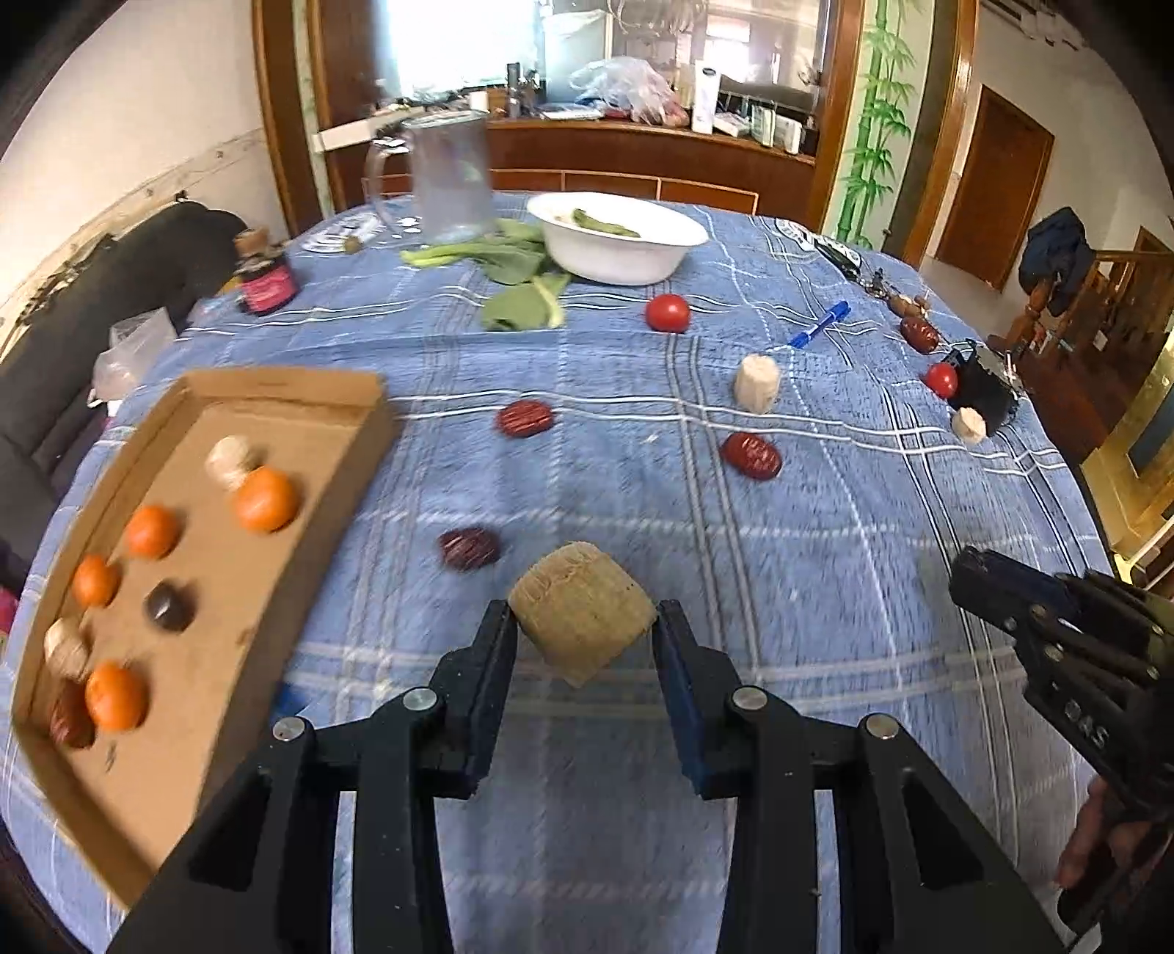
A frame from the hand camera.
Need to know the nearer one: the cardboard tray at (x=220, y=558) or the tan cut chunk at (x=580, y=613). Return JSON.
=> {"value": "tan cut chunk"}
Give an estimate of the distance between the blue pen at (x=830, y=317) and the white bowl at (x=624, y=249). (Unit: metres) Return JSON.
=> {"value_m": 0.191}
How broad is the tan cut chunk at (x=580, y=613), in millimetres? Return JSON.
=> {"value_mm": 29}
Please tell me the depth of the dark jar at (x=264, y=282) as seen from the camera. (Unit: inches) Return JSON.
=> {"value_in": 12.5}
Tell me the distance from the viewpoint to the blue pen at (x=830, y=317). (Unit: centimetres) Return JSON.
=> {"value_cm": 33.2}
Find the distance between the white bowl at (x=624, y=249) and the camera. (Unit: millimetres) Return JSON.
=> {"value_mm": 298}
